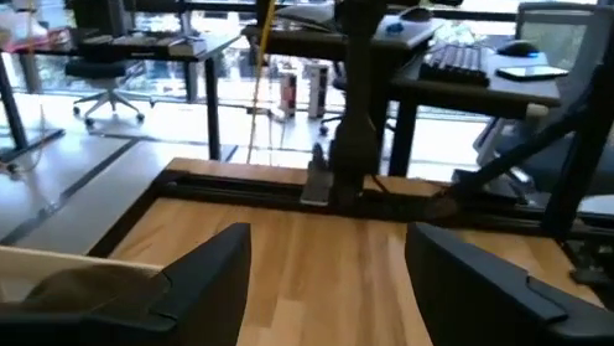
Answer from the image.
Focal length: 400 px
In camera coordinates, the point at 425,182 has a depth of 0.881 m.
From the lens, the point at 266,308 is about 0.555 m away.
The 3D distance between the point at 35,161 and the point at 415,34 comes to 2.485 m.
The point at 0,115 is at a depth of 3.000 m.
Along the camera's viewing axis, the point at 576,110 is 0.648 m out.
